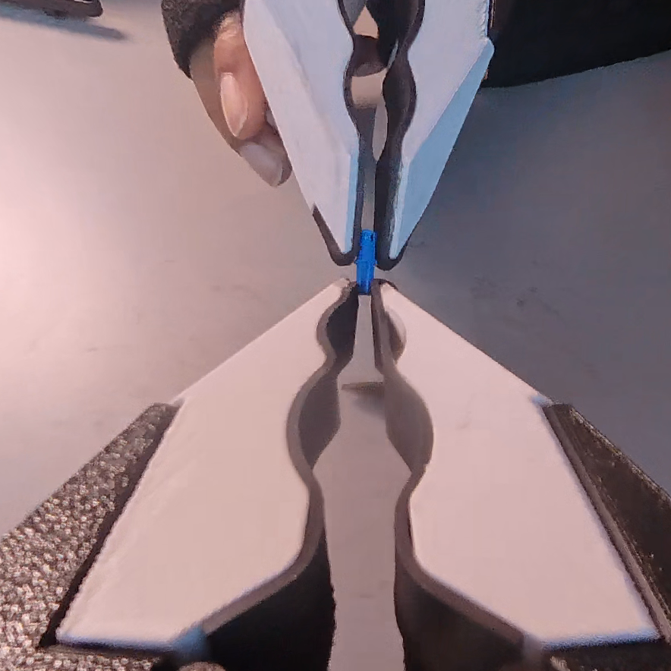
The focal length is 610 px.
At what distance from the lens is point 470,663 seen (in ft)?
0.23

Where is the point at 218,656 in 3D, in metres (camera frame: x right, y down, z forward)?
(-0.012, 0.034, 0.064)

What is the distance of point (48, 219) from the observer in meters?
0.25

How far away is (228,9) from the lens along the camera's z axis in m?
0.17

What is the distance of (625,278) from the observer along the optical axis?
0.23 m

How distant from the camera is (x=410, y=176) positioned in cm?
14.7

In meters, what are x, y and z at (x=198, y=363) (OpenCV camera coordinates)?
(-0.047, 0.010, 0.218)

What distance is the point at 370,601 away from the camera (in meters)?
0.17

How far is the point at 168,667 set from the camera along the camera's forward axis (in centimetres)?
6.3

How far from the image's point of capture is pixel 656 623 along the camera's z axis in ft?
0.20

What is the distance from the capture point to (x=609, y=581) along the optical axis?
67 millimetres

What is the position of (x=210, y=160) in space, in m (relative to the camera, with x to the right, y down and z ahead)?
(-0.052, -0.075, 0.271)

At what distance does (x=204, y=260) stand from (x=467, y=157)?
0.12 metres
